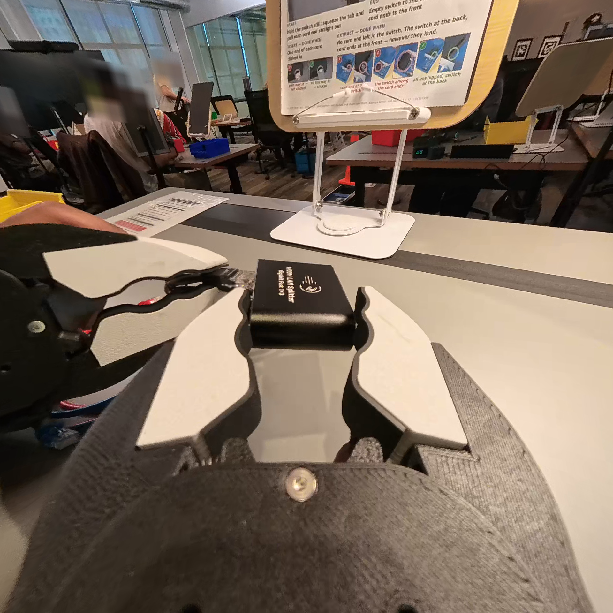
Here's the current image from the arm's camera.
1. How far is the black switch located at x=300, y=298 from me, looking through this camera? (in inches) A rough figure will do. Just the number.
5
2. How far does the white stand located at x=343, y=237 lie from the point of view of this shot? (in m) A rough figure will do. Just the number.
0.43
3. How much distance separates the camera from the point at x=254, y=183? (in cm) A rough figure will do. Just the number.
389
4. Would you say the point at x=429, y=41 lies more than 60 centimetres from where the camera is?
No
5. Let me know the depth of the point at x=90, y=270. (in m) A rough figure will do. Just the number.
0.13
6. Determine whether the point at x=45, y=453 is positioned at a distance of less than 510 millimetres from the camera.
Yes
